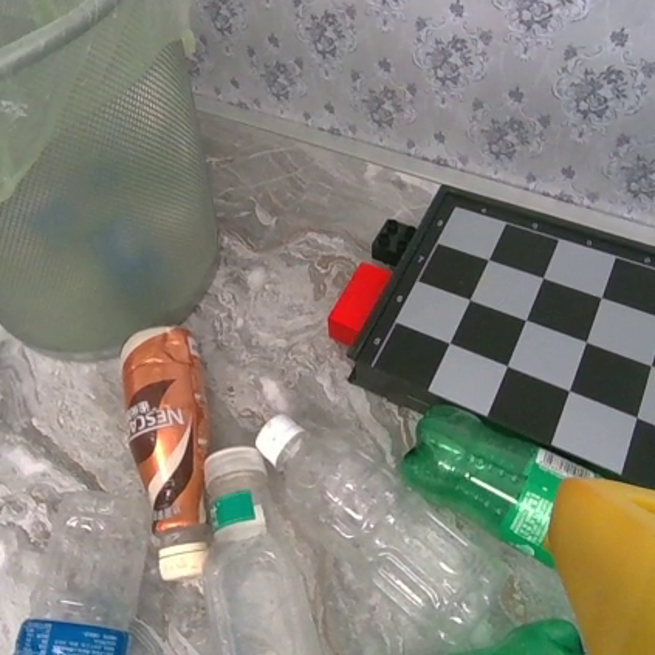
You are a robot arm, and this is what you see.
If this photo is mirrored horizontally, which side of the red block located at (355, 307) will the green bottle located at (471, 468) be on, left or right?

left

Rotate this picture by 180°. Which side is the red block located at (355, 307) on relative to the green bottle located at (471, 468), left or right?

right

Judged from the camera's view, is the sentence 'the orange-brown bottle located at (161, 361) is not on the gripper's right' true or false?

true

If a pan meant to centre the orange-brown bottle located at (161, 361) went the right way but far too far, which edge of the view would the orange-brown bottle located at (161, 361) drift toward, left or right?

right

